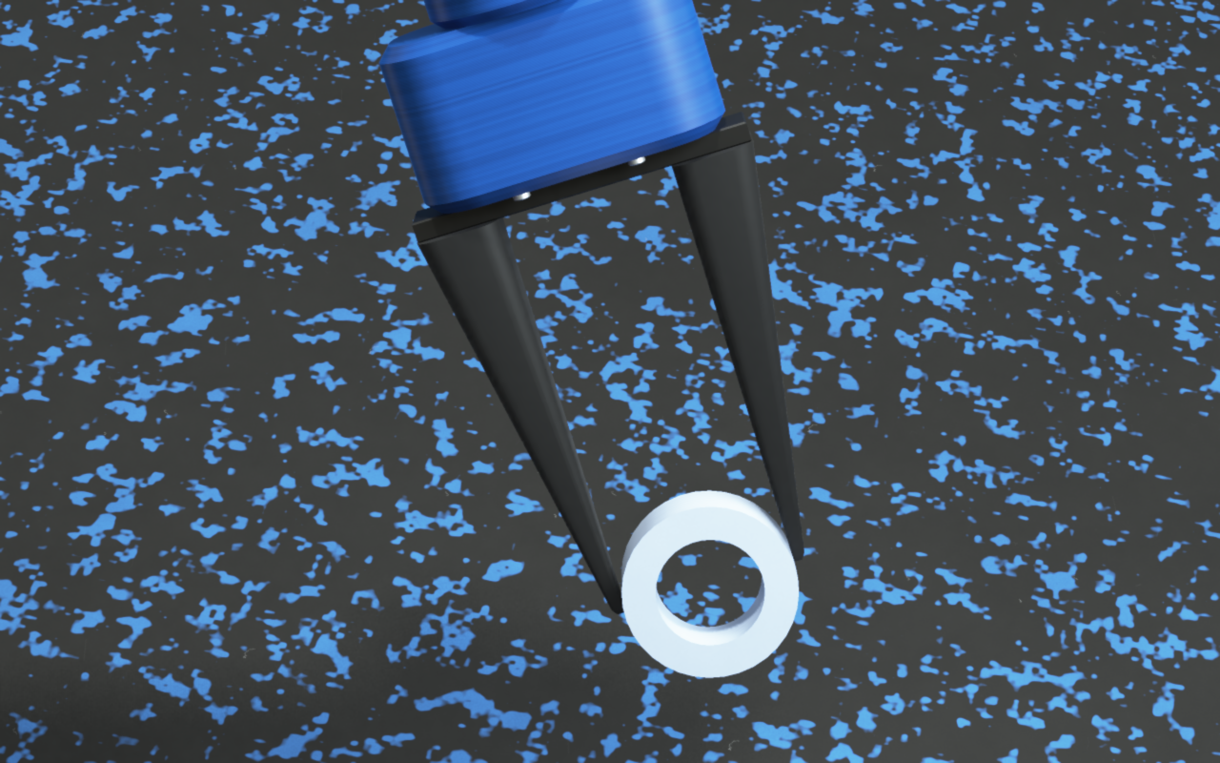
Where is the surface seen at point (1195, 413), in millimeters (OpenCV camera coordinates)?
(247, 13, 1476)

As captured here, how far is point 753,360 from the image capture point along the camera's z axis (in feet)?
3.304

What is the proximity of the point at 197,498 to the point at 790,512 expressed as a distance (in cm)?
43.6

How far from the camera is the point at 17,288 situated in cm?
149.4

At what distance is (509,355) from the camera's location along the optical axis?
1004mm

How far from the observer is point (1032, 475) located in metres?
1.440

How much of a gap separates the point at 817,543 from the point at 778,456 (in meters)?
0.388

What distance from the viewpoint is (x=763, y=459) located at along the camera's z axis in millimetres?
1017

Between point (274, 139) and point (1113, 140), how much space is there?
38.8cm

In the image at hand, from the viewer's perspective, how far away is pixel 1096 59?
1.674m

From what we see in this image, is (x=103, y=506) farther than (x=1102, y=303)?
No

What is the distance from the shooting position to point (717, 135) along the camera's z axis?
0.992 meters

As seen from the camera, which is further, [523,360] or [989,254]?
[989,254]

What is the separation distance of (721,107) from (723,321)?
0.062m

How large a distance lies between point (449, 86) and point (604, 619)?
42.2cm

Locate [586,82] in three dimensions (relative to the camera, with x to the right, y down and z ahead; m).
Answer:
(-0.007, -0.084, 0.978)

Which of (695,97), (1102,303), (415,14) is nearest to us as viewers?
(695,97)

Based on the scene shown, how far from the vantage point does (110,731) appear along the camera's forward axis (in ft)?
4.260

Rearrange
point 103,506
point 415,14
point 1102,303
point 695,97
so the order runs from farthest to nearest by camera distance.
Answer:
point 415,14 > point 1102,303 > point 103,506 > point 695,97

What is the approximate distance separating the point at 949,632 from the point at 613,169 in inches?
16.71

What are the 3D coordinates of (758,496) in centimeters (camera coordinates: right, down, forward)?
(6.0, 4.7, 142.0)

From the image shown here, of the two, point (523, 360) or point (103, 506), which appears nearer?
point (523, 360)

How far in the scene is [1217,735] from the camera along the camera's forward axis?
4.366 ft
